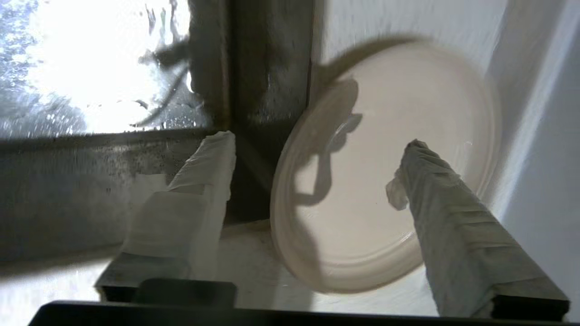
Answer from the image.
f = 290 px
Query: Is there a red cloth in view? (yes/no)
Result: no
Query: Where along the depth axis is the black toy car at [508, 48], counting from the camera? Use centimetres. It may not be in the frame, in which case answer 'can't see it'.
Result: can't see it
